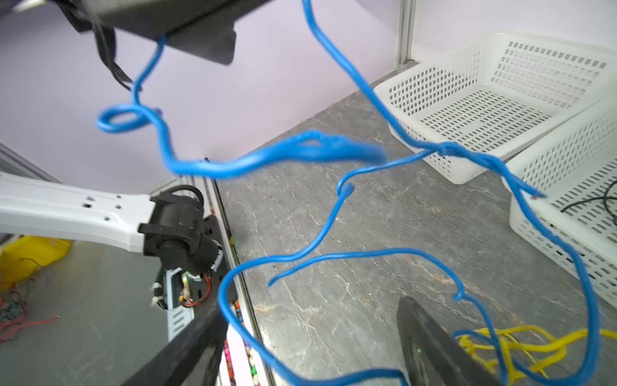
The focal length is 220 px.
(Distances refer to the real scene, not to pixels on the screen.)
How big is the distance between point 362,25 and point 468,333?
71.1cm

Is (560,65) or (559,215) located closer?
(559,215)

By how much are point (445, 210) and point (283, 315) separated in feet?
1.022

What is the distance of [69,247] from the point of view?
0.523 metres

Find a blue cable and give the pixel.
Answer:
(234,169)

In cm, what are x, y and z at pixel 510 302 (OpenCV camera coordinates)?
(25.3, 14.1, 27.6)

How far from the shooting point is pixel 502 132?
43.9 cm

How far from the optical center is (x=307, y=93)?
0.663 meters

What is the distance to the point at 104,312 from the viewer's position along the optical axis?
1.305 ft

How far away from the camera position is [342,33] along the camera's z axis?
61.7cm

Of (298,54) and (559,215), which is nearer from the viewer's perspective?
(559,215)

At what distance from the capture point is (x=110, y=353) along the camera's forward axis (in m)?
0.351

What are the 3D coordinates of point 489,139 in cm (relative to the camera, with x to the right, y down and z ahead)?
(35.5, -8.7, 43.3)

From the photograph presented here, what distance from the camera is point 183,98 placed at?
517 mm

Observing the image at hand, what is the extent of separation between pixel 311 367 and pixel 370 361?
0.252 feet

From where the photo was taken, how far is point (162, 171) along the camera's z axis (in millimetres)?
597

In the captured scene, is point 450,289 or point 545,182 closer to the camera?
point 450,289

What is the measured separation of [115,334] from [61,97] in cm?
43.0
